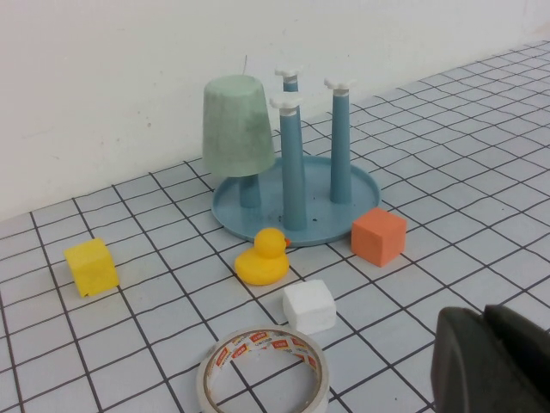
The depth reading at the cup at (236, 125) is fifty-three centimetres.
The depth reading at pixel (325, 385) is thirty-six centimetres.
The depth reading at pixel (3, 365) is forty-three centimetres.
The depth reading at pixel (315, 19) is seventy-seven centimetres.
